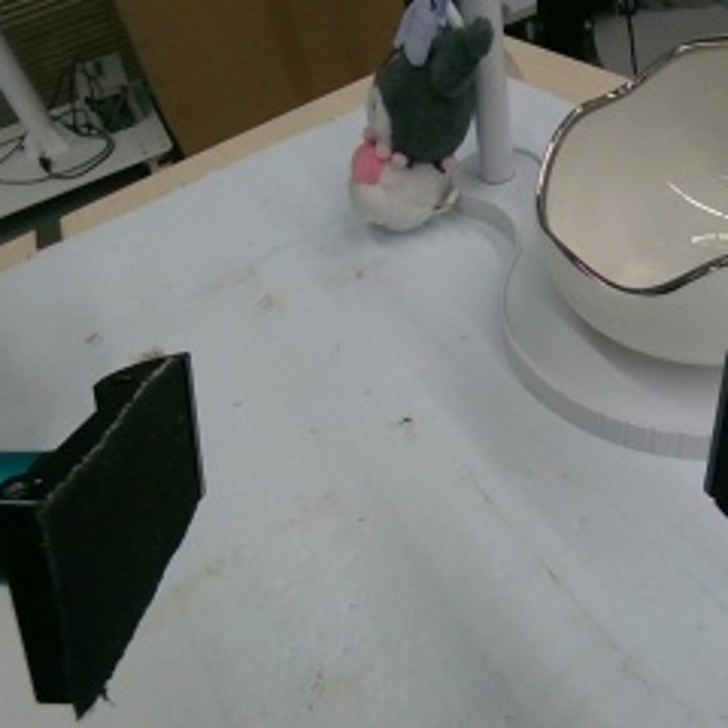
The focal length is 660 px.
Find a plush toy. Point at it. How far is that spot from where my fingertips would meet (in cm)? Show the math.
Where the fingertips would meet: pixel (436, 401), depth ≈ 11.2 cm
Plush toy: pixel (423, 83), depth ≈ 33.1 cm
Forward = object depth - fingertip depth = 33.1 - 11.2 = 21.9 cm
Right of the fingertips ≈ 1.1 cm
Down from the fingertips ≈ -14.7 cm
Straight-line distance = √(forward² + right² + down²) = √(21.9² + 1.1² + (-14.7)²) = 26.4 cm
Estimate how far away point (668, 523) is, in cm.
23.9
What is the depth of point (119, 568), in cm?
7.6
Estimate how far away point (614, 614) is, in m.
0.220
